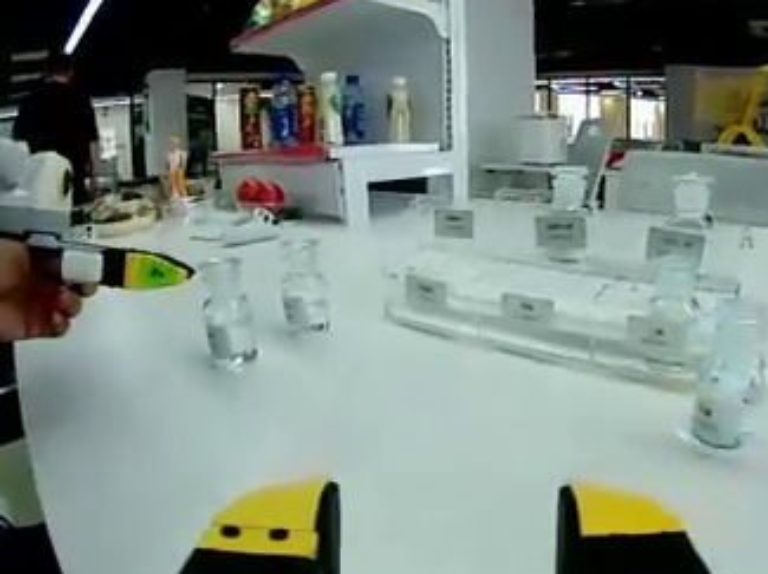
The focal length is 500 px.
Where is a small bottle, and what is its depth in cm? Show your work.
Position in the image: (306, 291)
Edges: (301, 242), (307, 329)
Size in pixels = √((307 − 301)² + (329 − 242)²) = 87 px
True size ≈ 8.4 cm
Distance = focal length × true size ÷ size in pixels = 500 × 8.4 ÷ 87 = 48.3 cm
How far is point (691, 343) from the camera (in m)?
0.340
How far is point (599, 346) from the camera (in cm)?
38.5
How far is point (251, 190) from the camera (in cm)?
107.7
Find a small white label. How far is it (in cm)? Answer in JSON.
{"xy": [532, 310], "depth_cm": 41.5}
